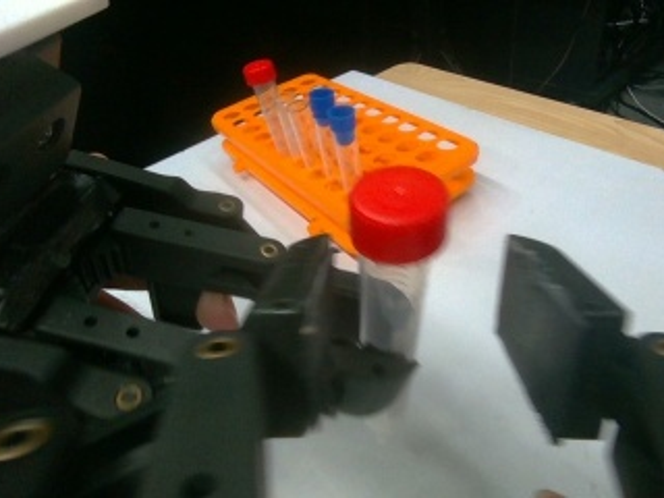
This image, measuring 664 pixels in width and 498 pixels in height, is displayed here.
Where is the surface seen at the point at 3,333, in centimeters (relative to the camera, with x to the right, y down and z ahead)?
(-7.4, 1.9, 10.9)

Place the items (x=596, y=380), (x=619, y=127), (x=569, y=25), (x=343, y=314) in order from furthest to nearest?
(x=569, y=25)
(x=619, y=127)
(x=343, y=314)
(x=596, y=380)

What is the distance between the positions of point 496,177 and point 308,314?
0.335 m

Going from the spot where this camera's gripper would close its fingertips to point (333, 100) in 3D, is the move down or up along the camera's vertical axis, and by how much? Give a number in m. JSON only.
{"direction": "up", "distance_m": 0.096}

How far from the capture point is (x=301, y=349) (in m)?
0.077

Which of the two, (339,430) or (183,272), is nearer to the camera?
(183,272)

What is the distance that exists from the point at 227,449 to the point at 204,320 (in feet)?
0.369

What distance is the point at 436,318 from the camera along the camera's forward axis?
278 mm

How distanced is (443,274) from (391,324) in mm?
186

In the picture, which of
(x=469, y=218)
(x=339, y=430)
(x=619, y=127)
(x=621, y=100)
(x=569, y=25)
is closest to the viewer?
(x=339, y=430)

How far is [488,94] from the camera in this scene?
525 mm

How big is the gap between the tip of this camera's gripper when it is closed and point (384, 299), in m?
0.015

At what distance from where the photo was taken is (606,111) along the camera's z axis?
1.548 metres

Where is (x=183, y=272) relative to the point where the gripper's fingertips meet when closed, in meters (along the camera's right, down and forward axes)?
(-0.064, 0.001, 0.031)

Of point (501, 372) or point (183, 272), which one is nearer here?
point (183, 272)

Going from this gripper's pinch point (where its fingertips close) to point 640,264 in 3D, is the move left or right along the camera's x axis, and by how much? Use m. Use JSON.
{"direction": "right", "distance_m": 0.181}

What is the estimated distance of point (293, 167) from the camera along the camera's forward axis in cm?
35.3

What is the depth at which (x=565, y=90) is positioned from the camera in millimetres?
1422

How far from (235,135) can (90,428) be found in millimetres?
376

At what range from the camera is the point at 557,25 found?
128.8cm

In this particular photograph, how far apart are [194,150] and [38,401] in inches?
17.48

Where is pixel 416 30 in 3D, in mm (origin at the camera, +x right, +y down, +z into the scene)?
(285, -739, 1496)

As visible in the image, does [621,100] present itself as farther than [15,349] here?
Yes

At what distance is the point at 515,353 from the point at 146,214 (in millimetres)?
110

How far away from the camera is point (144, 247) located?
0.135m

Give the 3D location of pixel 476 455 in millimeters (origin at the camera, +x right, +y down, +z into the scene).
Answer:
(70, 100, 213)

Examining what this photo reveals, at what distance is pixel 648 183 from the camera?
0.329 metres
